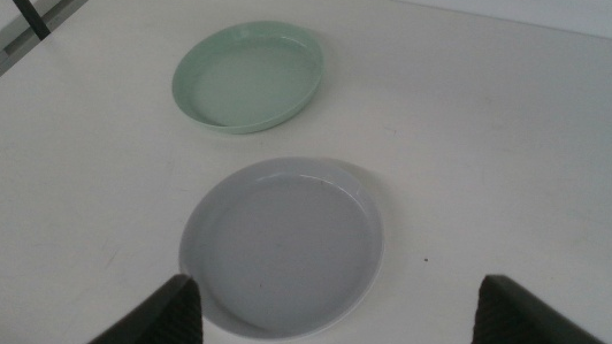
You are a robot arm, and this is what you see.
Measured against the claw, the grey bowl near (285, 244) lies left.
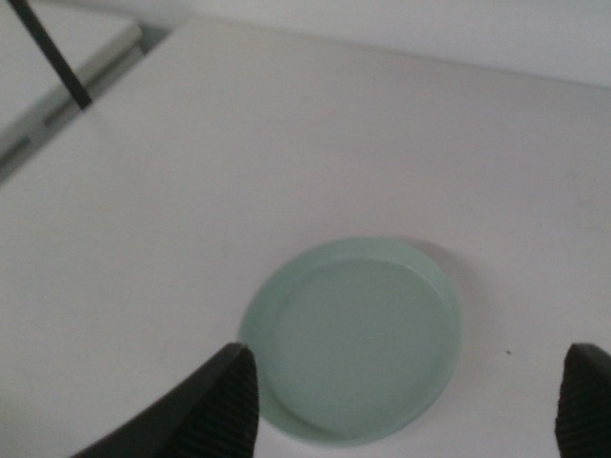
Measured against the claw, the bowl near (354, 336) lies left.
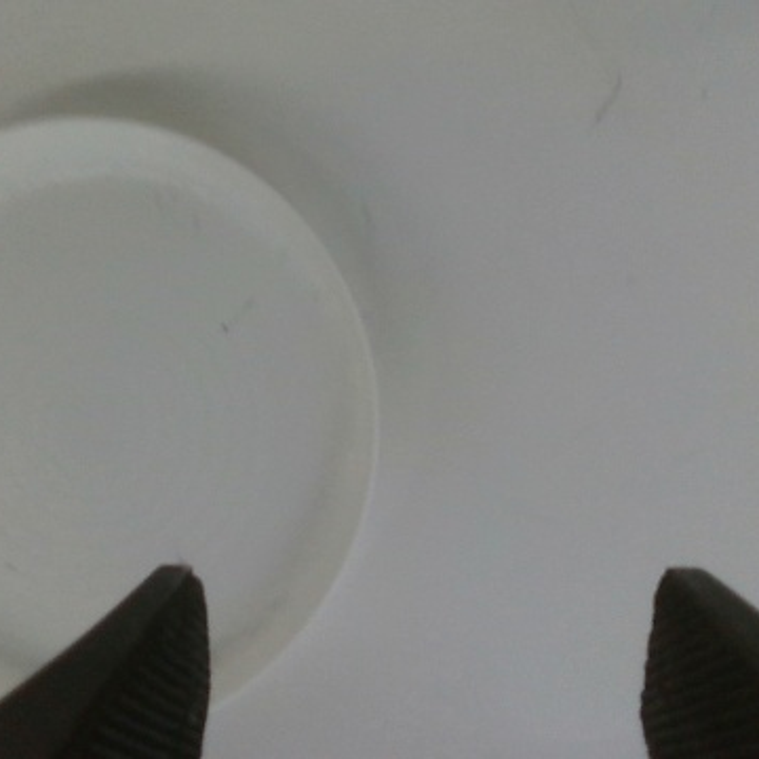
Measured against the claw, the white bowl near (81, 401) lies left.
